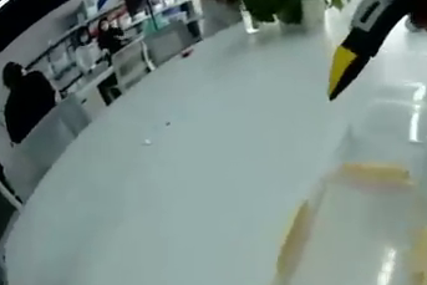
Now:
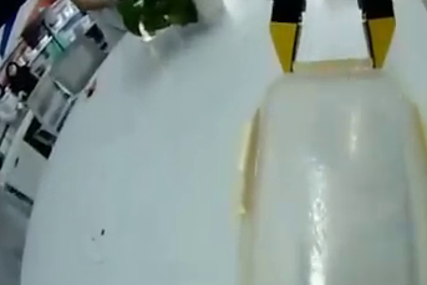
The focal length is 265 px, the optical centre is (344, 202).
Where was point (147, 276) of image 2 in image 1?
[195, 151]
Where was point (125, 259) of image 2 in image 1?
[179, 141]
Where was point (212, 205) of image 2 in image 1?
[283, 114]
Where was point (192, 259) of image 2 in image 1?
[248, 141]
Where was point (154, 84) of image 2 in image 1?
[252, 55]
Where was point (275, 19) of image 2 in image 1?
moved
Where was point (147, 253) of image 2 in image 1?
[205, 137]
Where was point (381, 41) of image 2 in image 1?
moved
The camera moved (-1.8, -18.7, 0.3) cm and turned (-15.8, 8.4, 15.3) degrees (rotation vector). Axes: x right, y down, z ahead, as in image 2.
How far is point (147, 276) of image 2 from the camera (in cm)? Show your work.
Match in image 1: (195, 151)
Lens distortion: too large to triangulate
Depth by eye ≈ 26.6 cm
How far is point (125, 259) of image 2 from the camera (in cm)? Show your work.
Match in image 1: (179, 141)
Lens distortion: too large to triangulate
Depth by eye ≈ 27.8 cm
